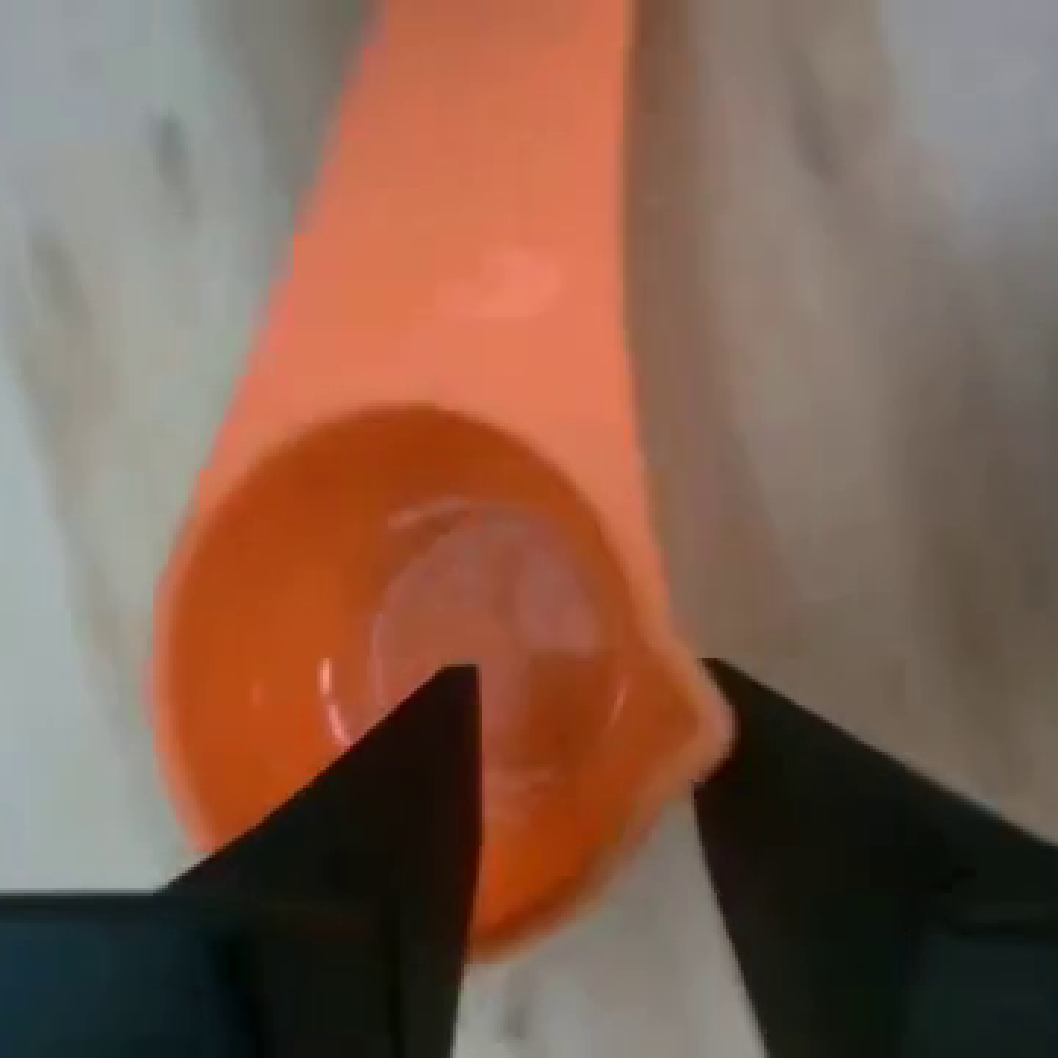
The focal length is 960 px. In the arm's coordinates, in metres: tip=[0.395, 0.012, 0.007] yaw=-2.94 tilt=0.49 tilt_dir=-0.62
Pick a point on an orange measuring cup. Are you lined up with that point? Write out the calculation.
Orange measuring cup: pixel (418, 539)
Spot straight below the gripper: (578, 705)
Gap right in the image ≈ -0.019 m
Gap up in the image ≈ 0.019 m
Image right, in the arm's axes = (cos(yaw), sin(yaw)) = (cos(-2.94), sin(-2.94)) = (-0.980, -0.200)
Image up, in the arm's axes = (-sin(yaw), cos(yaw)) = (0.200, -0.980)
Move = gap right · image right + gap up · image up = -0.019 · (-0.980, -0.200) + 0.019 · (0.200, -0.980) = (0.022, -0.015) m
Goal = tip + move = (0.395, 0.012) + (0.022, -0.015) = (0.417, -0.003) m
Distance to move = √(0.022² + (-0.015)²) = 0.027 m
Lined up (within 0.02 m)? 0.027 ≥ 0.02, so no
